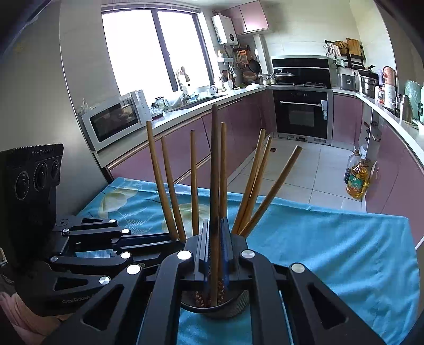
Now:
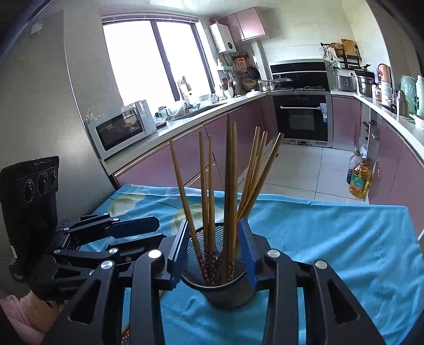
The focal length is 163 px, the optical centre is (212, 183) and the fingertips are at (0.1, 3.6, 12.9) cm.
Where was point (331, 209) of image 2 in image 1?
[332, 216]
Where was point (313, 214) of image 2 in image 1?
[313, 220]
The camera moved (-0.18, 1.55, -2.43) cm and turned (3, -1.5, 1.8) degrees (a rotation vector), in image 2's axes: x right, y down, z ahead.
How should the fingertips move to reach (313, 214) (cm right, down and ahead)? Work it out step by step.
Same point in image 1: (313, 220)
Lens distortion: too large to triangulate
Depth: about 26.5 cm
Right of the camera: about 19.4 cm
Down from the camera: about 5.8 cm
From the fingertips = (right, down, depth) - fingertips = (19.4, 5.8, 26.5) - (0.1, 3.6, 12.9) = (19.3, 2.2, 13.6) cm
Would the fingertips close on that exact spot? no
